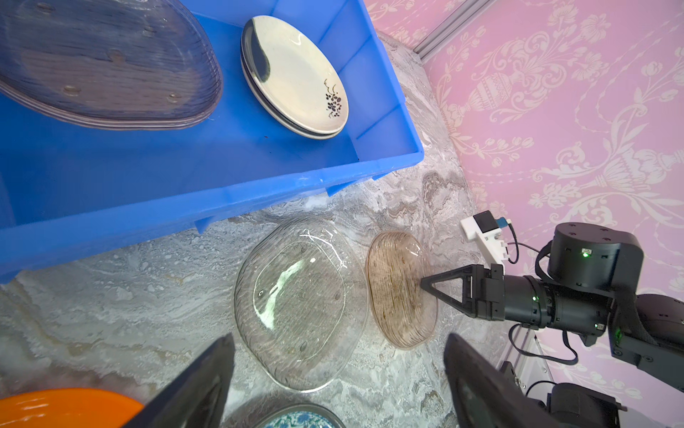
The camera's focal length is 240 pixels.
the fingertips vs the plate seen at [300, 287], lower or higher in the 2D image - lower
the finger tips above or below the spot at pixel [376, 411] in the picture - above
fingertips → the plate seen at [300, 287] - 170 mm
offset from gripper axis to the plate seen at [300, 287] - left: 39 mm / down: 96 mm
